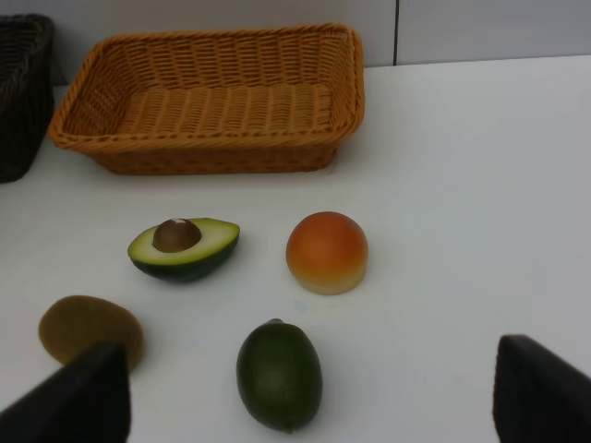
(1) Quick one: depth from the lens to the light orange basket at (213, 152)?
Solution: approximately 524 mm
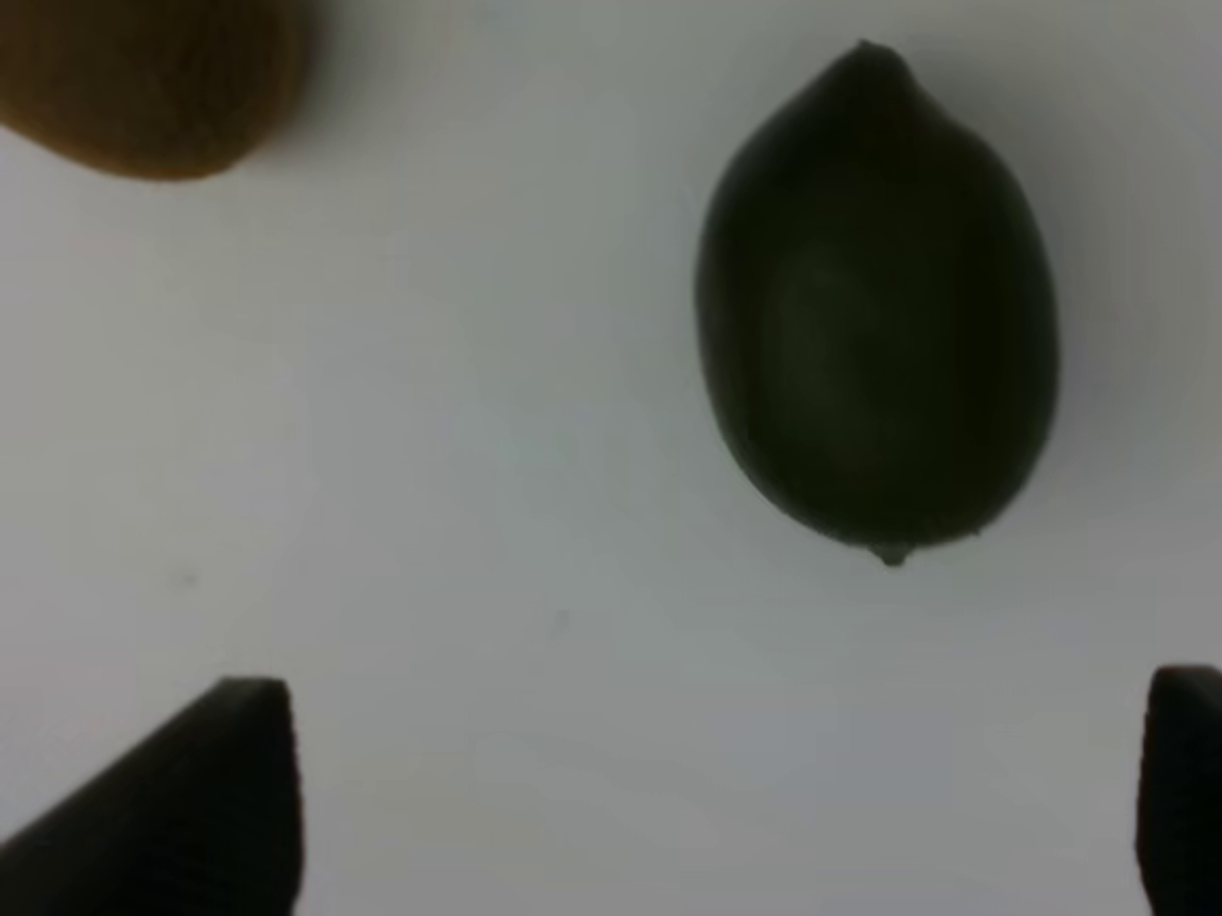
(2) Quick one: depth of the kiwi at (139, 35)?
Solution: approximately 217 mm
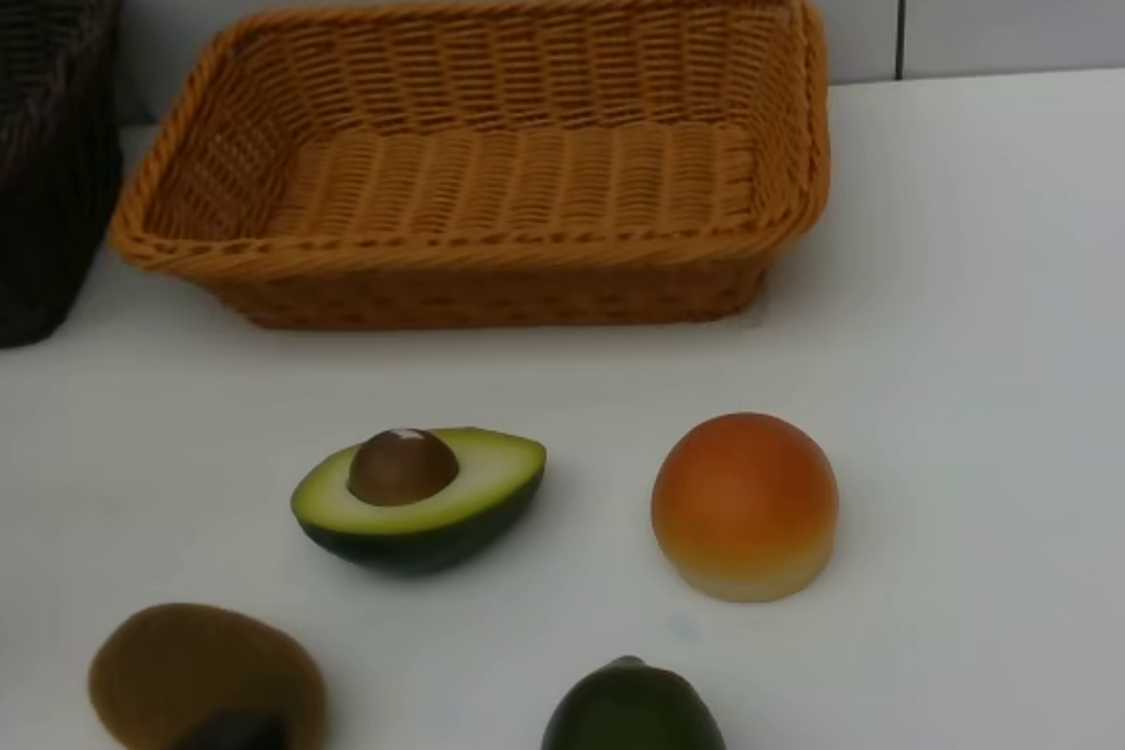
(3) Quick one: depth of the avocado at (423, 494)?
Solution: approximately 449 mm
